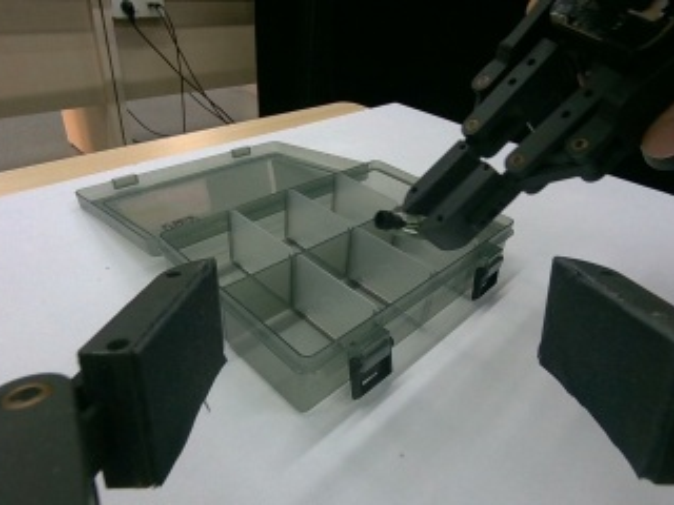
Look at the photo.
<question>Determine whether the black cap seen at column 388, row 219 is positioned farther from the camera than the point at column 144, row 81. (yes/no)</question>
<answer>No.</answer>
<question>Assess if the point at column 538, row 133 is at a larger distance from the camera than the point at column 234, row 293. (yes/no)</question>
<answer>No.</answer>
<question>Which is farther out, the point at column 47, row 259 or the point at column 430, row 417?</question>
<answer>The point at column 47, row 259.</answer>
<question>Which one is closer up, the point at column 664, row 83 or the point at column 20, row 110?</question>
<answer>The point at column 664, row 83.</answer>
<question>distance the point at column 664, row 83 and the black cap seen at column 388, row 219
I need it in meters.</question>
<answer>About 0.105 metres.</answer>
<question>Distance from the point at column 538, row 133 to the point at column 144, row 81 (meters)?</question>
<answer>About 1.656 metres.</answer>
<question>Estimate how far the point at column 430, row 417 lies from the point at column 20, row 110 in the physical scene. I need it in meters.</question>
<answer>About 1.593 metres.</answer>
